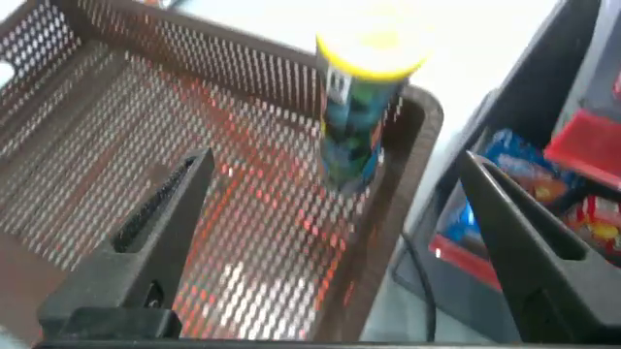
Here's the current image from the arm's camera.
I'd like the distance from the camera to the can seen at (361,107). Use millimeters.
195 millimeters
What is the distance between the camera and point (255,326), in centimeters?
30.8 centimeters
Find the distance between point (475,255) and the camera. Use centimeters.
57.5 centimeters
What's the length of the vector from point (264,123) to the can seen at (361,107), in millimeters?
215 millimeters
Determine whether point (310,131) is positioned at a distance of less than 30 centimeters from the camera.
No
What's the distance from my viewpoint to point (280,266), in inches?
12.9 inches
